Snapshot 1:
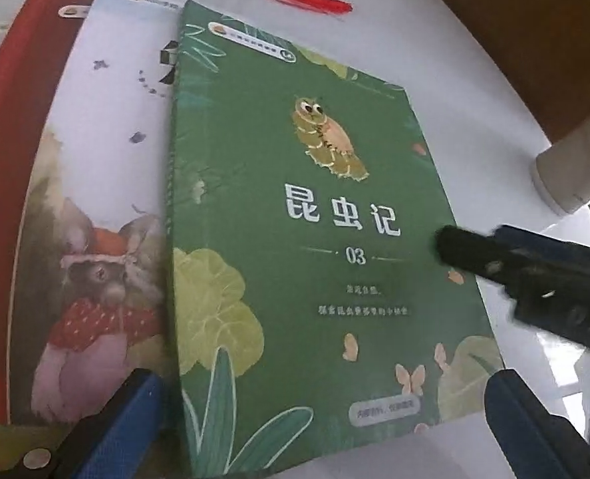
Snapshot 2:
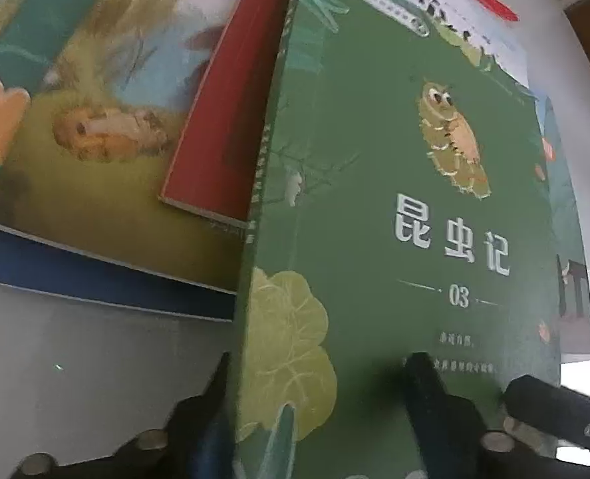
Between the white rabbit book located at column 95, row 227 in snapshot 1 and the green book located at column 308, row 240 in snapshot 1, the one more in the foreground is the white rabbit book.
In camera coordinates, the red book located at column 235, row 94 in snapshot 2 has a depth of 0.13 metres.
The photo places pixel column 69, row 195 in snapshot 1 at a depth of 0.13 metres.
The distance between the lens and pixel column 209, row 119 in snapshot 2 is 0.12 metres.
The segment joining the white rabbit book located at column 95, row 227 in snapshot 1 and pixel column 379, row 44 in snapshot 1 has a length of 0.31 metres.
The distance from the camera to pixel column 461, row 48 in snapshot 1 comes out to 0.42 metres.
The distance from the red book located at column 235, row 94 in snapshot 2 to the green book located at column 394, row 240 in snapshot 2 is 0.07 metres.
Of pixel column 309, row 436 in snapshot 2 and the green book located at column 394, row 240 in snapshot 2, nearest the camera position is pixel column 309, row 436 in snapshot 2.
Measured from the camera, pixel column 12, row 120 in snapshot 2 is 0.10 metres away.
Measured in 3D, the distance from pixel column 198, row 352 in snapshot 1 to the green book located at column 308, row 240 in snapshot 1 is 0.07 metres.
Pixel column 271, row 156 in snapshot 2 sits 0.11 metres from the camera.
